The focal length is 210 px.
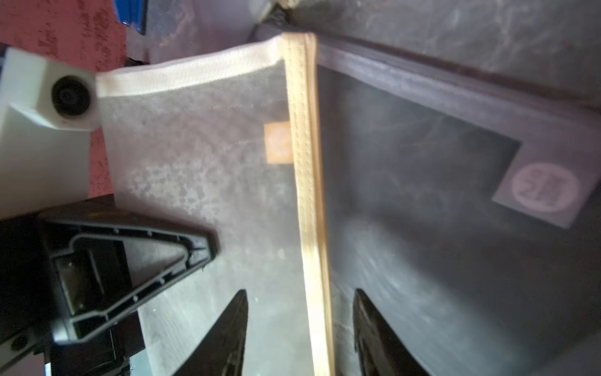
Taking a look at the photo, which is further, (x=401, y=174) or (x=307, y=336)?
(x=307, y=336)

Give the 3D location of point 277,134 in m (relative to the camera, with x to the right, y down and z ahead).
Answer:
(-0.010, -0.024, 0.108)

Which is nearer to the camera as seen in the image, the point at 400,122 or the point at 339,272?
the point at 400,122

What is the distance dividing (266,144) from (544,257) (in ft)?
0.399

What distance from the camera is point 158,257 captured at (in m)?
0.117

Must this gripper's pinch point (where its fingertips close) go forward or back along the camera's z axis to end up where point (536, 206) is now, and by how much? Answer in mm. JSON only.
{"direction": "back", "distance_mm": 17}

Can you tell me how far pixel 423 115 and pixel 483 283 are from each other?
0.074 meters

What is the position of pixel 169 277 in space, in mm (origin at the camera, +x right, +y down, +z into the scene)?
(-70, 48, 116)

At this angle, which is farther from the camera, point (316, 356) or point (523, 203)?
point (316, 356)

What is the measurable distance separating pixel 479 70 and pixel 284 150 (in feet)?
0.290

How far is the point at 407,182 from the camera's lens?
0.107 meters

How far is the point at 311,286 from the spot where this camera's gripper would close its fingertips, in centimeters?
1.9

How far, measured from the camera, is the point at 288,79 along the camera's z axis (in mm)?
96

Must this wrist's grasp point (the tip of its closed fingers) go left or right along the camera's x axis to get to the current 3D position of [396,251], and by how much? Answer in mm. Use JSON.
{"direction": "right", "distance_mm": 53}

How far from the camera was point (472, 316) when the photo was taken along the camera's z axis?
9.4cm

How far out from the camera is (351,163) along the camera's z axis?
4.96 inches

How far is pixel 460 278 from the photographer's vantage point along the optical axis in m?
0.096

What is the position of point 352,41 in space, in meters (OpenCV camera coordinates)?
(0.032, -0.075, 0.119)

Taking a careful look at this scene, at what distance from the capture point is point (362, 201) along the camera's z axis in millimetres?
123

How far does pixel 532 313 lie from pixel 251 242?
12.6cm

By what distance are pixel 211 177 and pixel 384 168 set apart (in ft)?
0.315

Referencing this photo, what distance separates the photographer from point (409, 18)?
10.0 cm

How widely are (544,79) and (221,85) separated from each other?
0.133 meters

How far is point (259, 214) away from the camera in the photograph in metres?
0.120

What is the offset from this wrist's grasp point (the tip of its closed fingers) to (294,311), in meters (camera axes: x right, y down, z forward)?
(-0.002, 0.024, 0.038)
